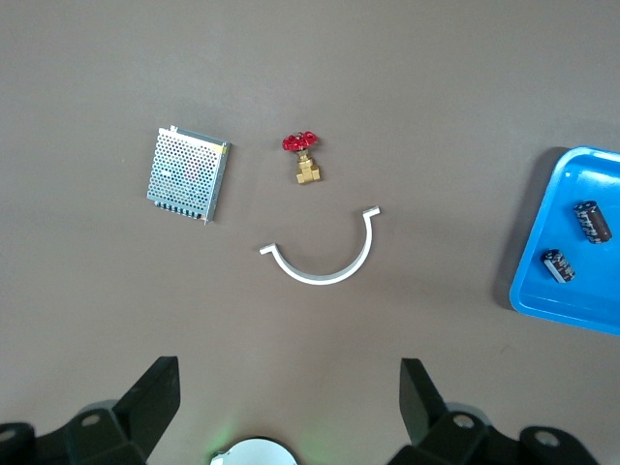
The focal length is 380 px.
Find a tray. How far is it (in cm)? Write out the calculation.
Pixel: (586, 173)
Opposite edges: (564, 155), (564, 323)
Apparent size = 323 - 155 = 168 px
Real size: about 25.9 cm
Depth = focal length * real size / apparent size = 380 * 25.9 / 168 = 58.6 cm
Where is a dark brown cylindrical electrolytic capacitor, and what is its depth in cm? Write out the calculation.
Pixel: (588, 213)
Opposite edges: (583, 201), (602, 242)
Apparent size = sqrt((602 - 583)^2 + (242 - 201)^2) = 45 px
Real size: about 6.7 cm
Depth = focal length * real size / apparent size = 380 * 6.7 / 45 = 56.6 cm
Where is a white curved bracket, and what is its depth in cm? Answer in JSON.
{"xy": [320, 280], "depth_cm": 60.8}
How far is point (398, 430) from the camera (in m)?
0.679
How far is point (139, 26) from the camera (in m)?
0.559
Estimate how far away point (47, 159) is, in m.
0.611
